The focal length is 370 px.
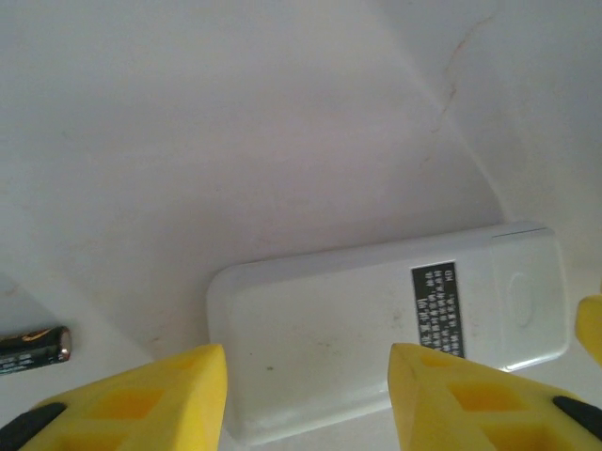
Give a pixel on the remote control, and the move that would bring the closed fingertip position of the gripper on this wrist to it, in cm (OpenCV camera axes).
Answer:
(329, 330), offset (0.7, -0.3, 1.9)

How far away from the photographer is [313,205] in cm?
13.1

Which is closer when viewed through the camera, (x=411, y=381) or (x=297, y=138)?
(x=411, y=381)

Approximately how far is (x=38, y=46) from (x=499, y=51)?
170mm

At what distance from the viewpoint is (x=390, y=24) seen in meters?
0.141

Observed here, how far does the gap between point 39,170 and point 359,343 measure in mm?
109

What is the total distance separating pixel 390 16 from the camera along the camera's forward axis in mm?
141

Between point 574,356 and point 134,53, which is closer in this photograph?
point 134,53

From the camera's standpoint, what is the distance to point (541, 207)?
0.160m

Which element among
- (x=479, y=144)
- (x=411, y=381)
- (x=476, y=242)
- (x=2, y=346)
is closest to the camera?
(x=411, y=381)

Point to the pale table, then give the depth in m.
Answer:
(282, 113), 0.129 m

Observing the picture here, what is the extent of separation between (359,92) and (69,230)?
10.8 centimetres

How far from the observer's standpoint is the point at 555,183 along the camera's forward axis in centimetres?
16.3

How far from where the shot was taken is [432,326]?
4.82 inches

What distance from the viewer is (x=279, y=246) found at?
12.7cm

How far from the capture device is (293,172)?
129mm

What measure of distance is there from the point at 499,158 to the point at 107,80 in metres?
0.150

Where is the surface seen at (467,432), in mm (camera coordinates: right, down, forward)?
(25, 31, 55)

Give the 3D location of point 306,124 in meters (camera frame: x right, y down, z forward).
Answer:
(0.002, -0.036, 0.131)
